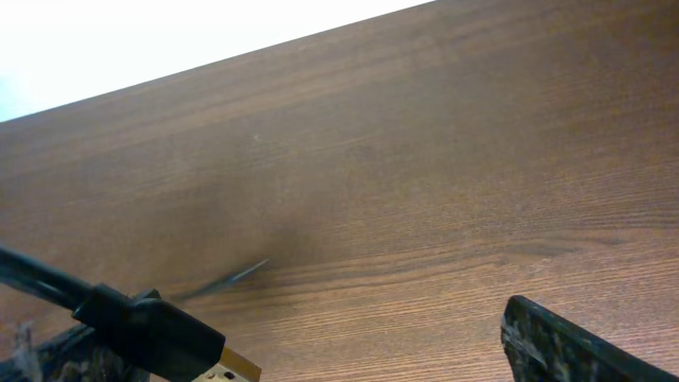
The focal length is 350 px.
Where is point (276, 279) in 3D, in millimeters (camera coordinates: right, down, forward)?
(-61, 91, 348)

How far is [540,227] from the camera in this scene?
316 millimetres

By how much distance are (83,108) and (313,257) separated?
531 mm

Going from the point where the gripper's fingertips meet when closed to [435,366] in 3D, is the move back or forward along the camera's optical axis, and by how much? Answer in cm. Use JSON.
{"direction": "forward", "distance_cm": 18.3}

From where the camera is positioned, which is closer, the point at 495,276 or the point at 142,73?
the point at 495,276

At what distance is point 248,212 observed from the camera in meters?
0.401

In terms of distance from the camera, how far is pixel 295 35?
55.5 cm

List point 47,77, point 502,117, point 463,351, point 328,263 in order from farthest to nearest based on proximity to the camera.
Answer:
point 47,77 → point 502,117 → point 328,263 → point 463,351

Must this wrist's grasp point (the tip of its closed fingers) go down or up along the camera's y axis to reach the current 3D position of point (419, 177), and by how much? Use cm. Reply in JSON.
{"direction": "up", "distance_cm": 4.7}

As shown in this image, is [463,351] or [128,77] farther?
[128,77]

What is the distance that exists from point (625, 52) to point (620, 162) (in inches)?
6.43

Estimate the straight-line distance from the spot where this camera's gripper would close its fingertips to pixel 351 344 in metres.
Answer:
0.229

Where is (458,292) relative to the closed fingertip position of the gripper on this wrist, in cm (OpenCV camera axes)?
(10.8, 5.6, 20.8)

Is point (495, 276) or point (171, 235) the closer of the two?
point (495, 276)

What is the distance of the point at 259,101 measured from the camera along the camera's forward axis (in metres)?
0.500

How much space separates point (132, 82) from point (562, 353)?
69.6cm

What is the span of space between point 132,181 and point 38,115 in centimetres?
32.1

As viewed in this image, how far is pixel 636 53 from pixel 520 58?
12.1cm

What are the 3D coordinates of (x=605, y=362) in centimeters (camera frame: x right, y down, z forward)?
(4.9, 3.1, 6.2)

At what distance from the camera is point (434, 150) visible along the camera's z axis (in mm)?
387

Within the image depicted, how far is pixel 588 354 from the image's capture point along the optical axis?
0.065m

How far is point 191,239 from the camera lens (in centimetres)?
39.9

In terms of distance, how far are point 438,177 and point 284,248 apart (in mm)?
180

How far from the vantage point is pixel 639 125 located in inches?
13.66

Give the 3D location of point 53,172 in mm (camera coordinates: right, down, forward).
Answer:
(-435, -26, 523)

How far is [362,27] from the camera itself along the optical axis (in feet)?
1.767

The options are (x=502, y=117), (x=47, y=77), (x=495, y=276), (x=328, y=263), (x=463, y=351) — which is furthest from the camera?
(x=47, y=77)
